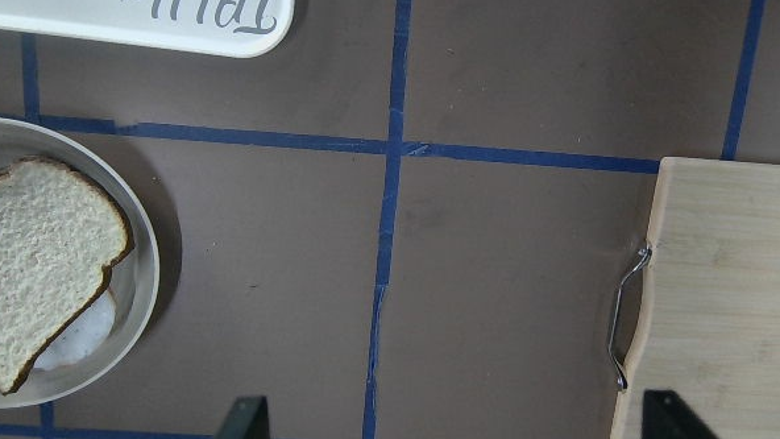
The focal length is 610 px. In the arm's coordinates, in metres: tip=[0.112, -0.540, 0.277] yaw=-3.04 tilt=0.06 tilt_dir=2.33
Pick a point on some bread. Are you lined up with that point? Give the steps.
Bread: pixel (55, 232)
Where the gripper would land: (407, 204)
Offset right in the picture ≈ -0.238 m
Offset up in the picture ≈ -0.010 m
Picture right, in the arm's axes = (cos(yaw), sin(yaw)) = (cos(-3.04), sin(-3.04)) = (-0.995, -0.101)
Picture up, in the arm's axes = (-sin(yaw), cos(yaw)) = (0.101, -0.995)
Move = offset right * picture right + offset up * picture up = -0.238 * (-0.995, -0.101) + (-0.010) * (0.101, -0.995) = (0.236, 0.034) m
New position = tip + move = (0.112, -0.540) + (0.236, 0.034) = (0.348, -0.506) m
Length of the move = sqrt(0.236^2 + 0.034^2) = 0.238 m
Lined up (within 0.02 m)? 0.238 >= 0.02, so no
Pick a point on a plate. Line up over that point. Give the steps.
Plate: pixel (9, 140)
Where the gripper would land: (407, 204)
Offset right in the picture ≈ -0.270 m
Offset up in the picture ≈ 0.053 m
Picture right, in the arm's axes = (cos(yaw), sin(yaw)) = (cos(-3.04), sin(-3.04)) = (-0.995, -0.101)
Picture up, in the arm's axes = (-sin(yaw), cos(yaw)) = (0.101, -0.995)
Move = offset right * picture right + offset up * picture up = -0.270 * (-0.995, -0.101) + 0.053 * (0.101, -0.995) = (0.274, -0.025) m
New position = tip + move = (0.112, -0.540) + (0.274, -0.025) = (0.386, -0.565) m
Length of the move = sqrt(0.274^2 + (-0.025)^2) = 0.275 m
Lined up before moving (within 0.02 m)? 0.275 >= 0.02, so no
